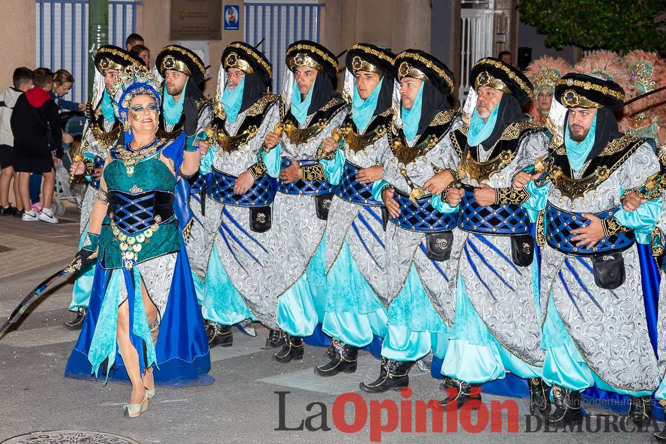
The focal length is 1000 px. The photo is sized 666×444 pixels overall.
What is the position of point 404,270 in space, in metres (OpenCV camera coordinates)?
(0.46, 0.31, 6.48)

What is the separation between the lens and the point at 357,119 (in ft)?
22.7

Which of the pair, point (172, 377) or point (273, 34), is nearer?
point (172, 377)

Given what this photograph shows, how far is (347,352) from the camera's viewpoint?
22.9 ft

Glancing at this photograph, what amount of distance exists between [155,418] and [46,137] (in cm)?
777

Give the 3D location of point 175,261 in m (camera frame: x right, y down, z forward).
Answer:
(-0.99, 0.25, 6.29)

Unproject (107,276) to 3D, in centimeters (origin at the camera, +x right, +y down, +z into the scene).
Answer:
(-138, 33, 616)

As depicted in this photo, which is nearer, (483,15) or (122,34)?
(122,34)

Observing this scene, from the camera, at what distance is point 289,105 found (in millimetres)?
7328

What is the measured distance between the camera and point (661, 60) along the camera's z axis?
8117mm

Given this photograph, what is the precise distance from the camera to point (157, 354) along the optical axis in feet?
21.2

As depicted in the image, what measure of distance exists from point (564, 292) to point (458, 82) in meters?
13.5

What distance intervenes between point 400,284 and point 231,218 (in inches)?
60.8

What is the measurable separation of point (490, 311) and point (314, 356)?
179cm

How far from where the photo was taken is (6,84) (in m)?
13.9

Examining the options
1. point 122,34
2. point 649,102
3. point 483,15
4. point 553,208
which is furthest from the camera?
point 483,15

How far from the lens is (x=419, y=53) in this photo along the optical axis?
634cm

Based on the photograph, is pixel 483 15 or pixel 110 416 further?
pixel 483 15

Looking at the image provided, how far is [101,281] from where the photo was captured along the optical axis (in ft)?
20.7

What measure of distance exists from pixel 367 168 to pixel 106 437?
245 centimetres

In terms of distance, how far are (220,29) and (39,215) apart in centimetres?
440

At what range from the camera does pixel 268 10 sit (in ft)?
53.6

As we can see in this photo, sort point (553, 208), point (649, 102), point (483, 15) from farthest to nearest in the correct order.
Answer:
point (483, 15) → point (649, 102) → point (553, 208)
